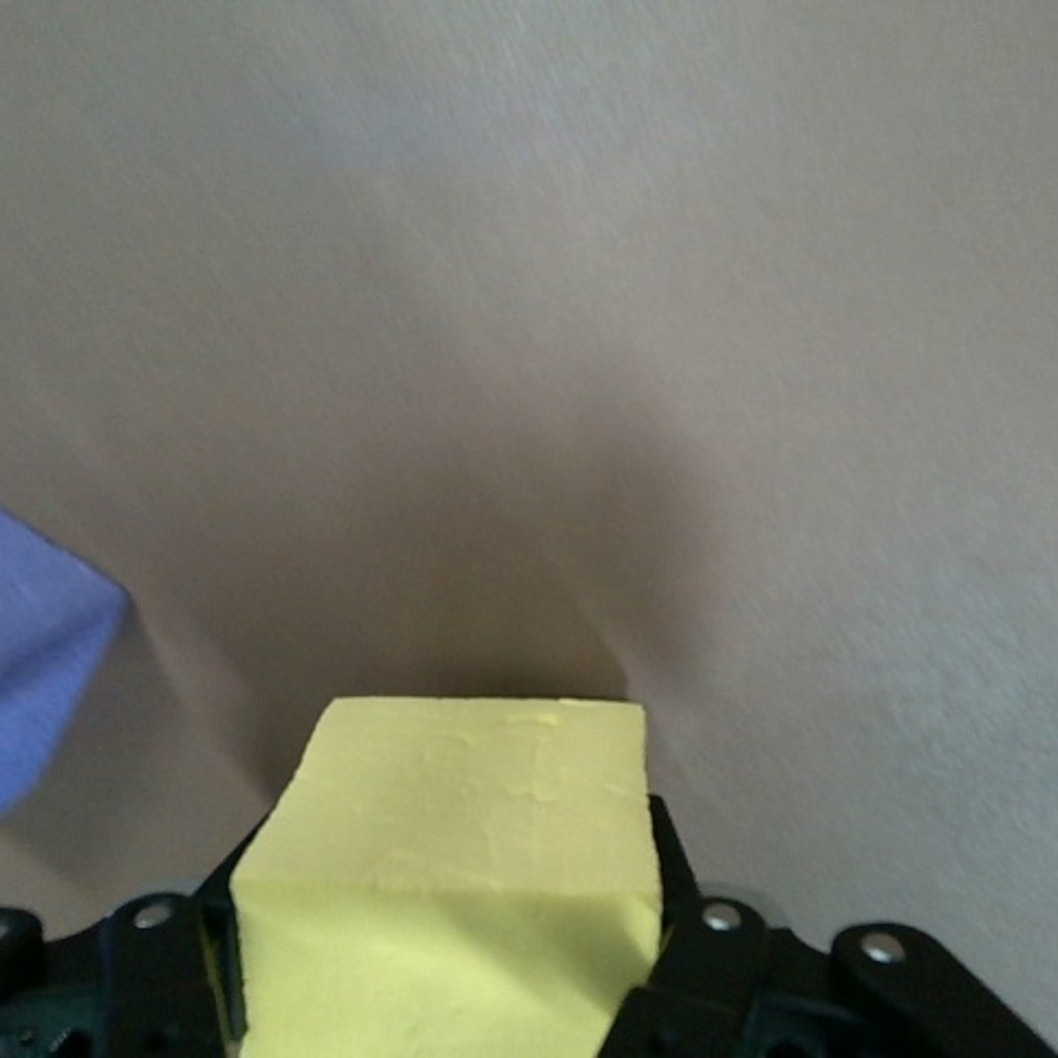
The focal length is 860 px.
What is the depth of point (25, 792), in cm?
20.3
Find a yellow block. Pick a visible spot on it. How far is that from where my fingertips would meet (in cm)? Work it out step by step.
Where the fingertips would meet: pixel (471, 861), depth ~ 16.4 cm
Yellow block: pixel (446, 887), depth ~ 12.0 cm
Forward = object depth - fingertip depth = 12.0 - 16.4 = -4.4 cm
Right of the fingertips ~ -0.1 cm
Down from the fingertips ~ -1.3 cm
Total distance = sqrt(forward**2 + right**2 + down**2) = sqrt((-4.4)**2 + (-0.1)**2 + (-1.3)**2) = 4.6 cm
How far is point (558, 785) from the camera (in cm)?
14.4
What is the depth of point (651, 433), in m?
0.159
